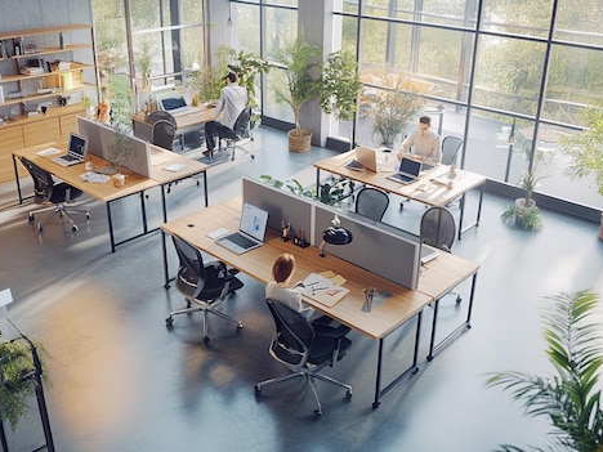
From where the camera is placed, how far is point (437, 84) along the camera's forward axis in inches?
409

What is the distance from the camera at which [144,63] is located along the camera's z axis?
11.5 metres

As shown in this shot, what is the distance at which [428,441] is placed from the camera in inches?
209

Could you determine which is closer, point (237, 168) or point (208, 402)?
point (208, 402)

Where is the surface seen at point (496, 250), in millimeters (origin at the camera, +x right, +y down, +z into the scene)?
(2254, 283, 8210)

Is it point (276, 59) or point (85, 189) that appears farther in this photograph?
point (276, 59)

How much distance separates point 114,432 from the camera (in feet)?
17.6

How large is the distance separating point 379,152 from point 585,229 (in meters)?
2.71

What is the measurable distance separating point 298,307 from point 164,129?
5.16 m

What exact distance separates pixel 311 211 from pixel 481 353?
1987 millimetres

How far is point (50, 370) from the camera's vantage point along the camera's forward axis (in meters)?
6.05

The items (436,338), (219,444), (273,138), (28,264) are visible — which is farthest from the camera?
(273,138)

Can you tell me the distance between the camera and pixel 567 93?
9240 mm

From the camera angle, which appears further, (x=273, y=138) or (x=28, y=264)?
(x=273, y=138)

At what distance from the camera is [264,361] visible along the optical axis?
243 inches

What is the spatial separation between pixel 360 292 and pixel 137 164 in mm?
3872

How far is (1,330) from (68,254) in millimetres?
3094

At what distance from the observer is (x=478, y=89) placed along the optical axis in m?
9.84

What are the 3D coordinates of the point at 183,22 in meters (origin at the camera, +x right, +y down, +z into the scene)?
(-2.03, -3.51, 12.00)

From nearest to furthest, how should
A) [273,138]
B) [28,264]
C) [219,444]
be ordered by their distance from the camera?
[219,444], [28,264], [273,138]

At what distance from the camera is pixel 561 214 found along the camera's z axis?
30.4ft

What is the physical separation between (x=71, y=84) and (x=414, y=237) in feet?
23.0

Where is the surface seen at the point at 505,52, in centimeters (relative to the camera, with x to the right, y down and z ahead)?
(274, -233, 953)
